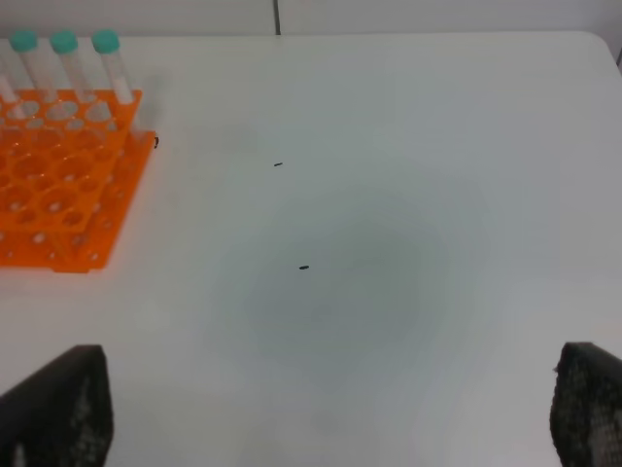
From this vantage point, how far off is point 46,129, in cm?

Depth: 50.7 cm.

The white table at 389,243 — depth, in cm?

The white table at 389,243 sits about 48.7 cm away.

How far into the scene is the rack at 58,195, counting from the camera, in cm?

Roughly 47.1 cm from the viewpoint.

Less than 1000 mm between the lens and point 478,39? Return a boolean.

true

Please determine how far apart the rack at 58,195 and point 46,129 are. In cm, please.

roughly 7.3 cm

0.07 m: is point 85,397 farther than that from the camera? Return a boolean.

true

